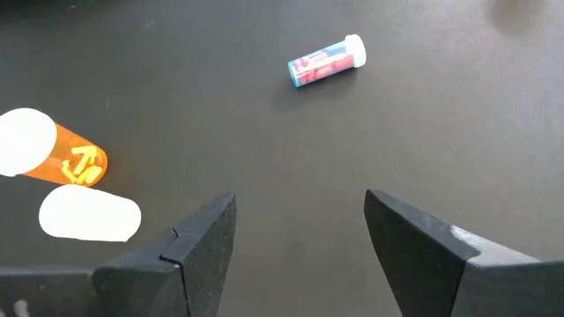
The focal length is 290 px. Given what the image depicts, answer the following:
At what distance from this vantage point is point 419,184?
0.714 ft

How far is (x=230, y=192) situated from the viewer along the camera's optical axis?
230mm

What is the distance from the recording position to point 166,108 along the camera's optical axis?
0.858ft

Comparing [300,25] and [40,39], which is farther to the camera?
[40,39]

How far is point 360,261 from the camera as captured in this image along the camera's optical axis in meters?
0.204

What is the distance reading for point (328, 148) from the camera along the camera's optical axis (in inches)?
9.22

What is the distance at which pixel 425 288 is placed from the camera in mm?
71

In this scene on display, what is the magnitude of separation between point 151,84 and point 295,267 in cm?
21.1

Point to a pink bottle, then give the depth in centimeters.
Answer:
[326,62], 24.1 centimeters

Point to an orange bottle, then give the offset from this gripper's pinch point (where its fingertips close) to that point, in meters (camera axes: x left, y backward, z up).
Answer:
(57, 157), offset (0.165, -0.087, 0.019)

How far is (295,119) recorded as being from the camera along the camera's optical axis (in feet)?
0.805

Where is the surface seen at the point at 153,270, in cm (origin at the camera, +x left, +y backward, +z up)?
(2.4, -5.4, -2.2)

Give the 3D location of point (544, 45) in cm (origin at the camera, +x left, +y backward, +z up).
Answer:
(-22.8, -24.6, 9.7)

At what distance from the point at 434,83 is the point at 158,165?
247 millimetres

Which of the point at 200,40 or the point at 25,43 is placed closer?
the point at 200,40

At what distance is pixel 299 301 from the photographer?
19.9cm

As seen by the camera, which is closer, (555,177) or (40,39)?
(555,177)

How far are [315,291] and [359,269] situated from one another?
0.035 metres

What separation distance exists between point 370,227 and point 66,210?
175mm
